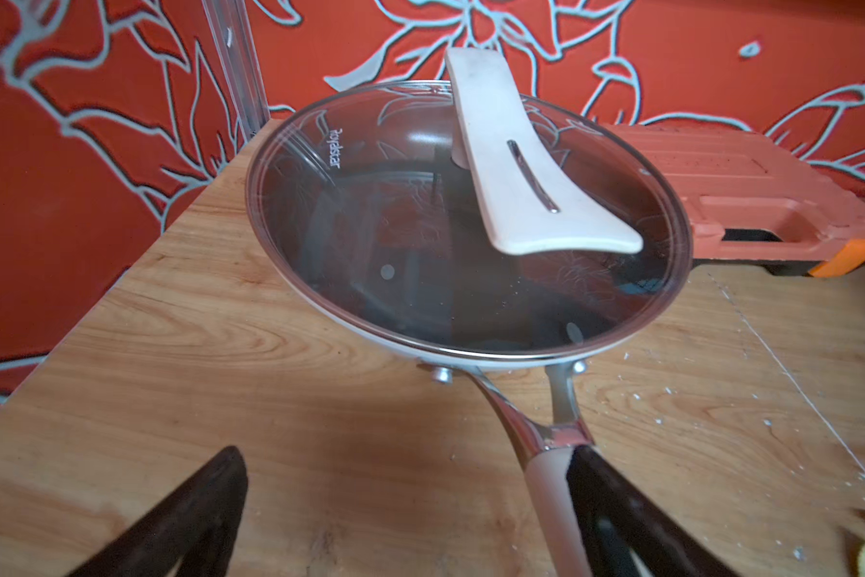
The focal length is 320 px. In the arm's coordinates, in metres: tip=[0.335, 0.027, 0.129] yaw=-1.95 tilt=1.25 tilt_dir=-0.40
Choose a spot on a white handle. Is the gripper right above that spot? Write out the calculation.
White handle: pixel (546, 498)
Spot straight below the gripper: (396, 532)
Error right in the image ≈ 0.053 m
Error up in the image ≈ -0.003 m
Image right, in the arm's axes = (cos(yaw), sin(yaw)) = (cos(-1.95), sin(-1.95)) = (-0.370, -0.929)
Image up, in the arm's axes = (-sin(yaw), cos(yaw)) = (0.929, -0.370)
Move = error right · image right + error up · image up = 0.053 · (-0.370, -0.929) + (-0.003) · (0.929, -0.370) = (-0.022, -0.048) m
Target = tip + move = (0.335, 0.027) + (-0.022, -0.048) = (0.313, -0.021) m
Length of the move = √((-0.022)² + (-0.048)²) = 0.053 m
Lined up (within 0.02 m)? 0.053 ≥ 0.02, so no
